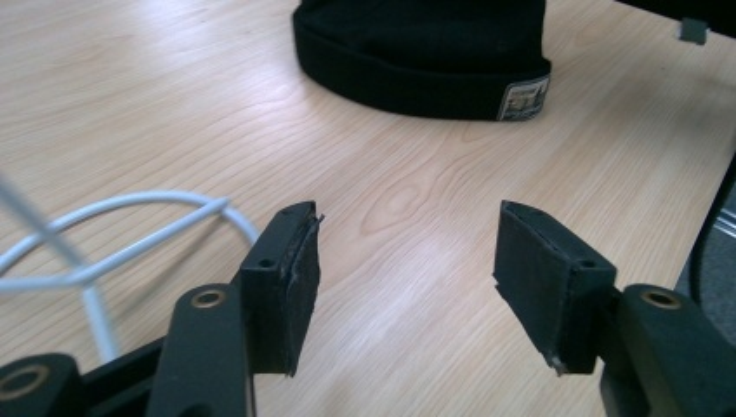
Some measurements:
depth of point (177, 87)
roughly 0.271 m
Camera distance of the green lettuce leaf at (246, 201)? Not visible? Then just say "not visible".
not visible
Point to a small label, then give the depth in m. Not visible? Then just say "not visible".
(523, 96), 0.247 m
